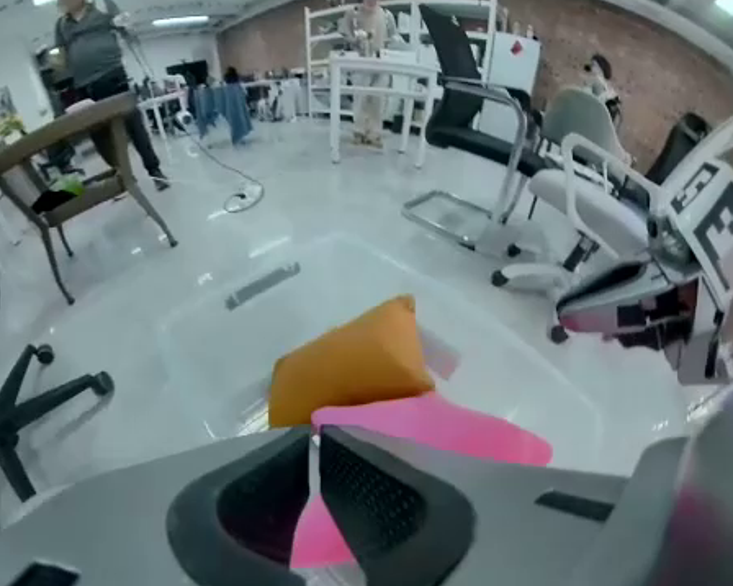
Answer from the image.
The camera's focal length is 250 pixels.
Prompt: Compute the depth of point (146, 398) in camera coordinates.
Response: 443 mm.

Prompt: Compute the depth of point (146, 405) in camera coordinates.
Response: 431 mm.

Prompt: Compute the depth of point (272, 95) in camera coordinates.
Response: 3727 mm.

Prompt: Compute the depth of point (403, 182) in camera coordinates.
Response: 1712 mm.

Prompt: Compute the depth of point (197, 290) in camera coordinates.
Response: 737 mm.

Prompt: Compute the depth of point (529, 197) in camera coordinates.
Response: 1950 mm.

